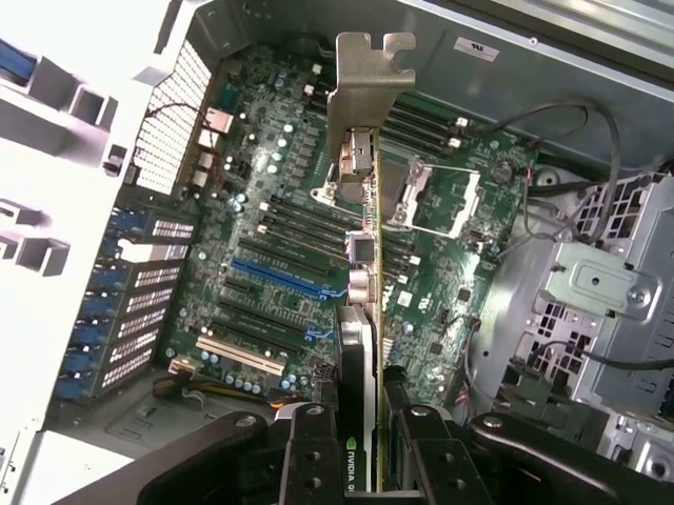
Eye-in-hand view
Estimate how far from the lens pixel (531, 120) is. around 36.4 cm
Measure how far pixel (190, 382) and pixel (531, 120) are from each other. around 38.2 cm
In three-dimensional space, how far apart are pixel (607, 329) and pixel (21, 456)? around 42.4 cm
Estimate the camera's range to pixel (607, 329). around 32.7 cm
